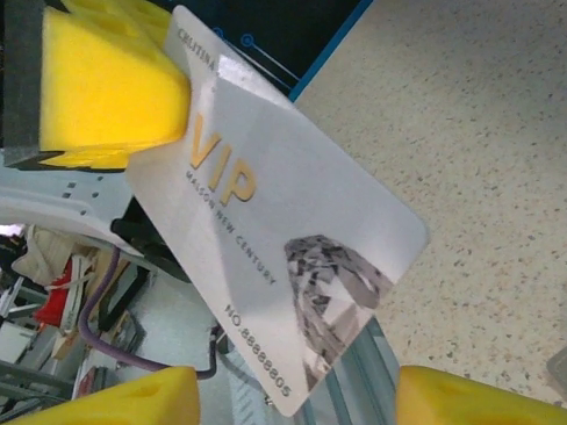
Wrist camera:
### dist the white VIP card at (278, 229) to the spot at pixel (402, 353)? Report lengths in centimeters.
roughly 22.7 centimeters

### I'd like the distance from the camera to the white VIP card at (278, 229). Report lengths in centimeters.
roughly 9.0 centimeters

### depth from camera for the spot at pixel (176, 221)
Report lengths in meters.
roughly 0.116 meters

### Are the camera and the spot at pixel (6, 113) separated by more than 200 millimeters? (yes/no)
no

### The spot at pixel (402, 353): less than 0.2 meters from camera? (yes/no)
no

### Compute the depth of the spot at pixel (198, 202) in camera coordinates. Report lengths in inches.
roughly 4.3 inches

